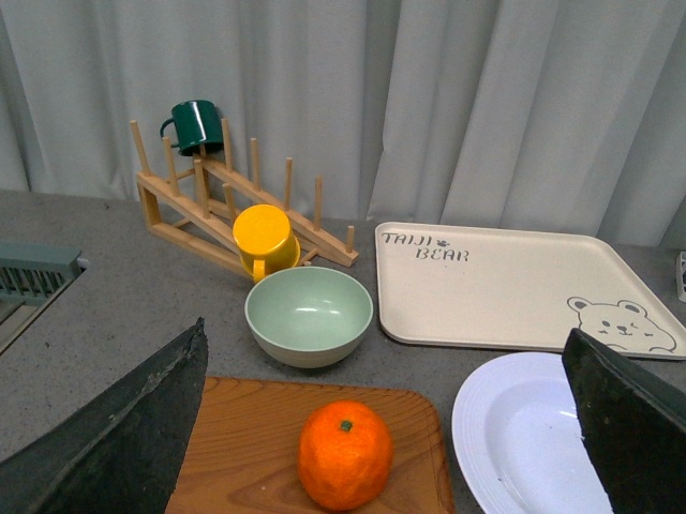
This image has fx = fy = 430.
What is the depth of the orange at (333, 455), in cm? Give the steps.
Physical size ≈ 7.1 cm
Opposite edges: (297, 455), (393, 455)
Apparent size = 393 - 297 = 96 px
Depth = focal length × physical size / apparent size = 430 × 7.1 / 96 = 31.8 cm
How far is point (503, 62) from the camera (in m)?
0.580
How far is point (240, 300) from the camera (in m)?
0.550
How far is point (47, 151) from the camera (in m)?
0.713
